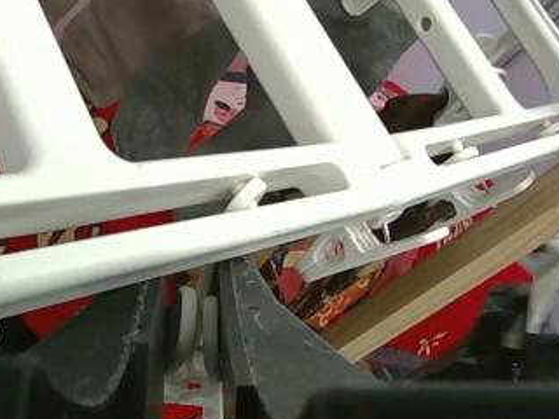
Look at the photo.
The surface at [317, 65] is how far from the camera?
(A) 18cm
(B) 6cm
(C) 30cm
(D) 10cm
A
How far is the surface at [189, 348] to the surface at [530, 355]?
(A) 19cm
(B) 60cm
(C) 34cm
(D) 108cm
C
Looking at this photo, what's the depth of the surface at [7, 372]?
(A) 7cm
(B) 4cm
B
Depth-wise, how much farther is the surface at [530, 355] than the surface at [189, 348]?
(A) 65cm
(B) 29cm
B
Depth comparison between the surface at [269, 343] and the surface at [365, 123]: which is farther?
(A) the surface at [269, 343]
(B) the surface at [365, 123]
B
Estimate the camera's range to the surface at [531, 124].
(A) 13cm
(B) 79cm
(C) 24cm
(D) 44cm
C
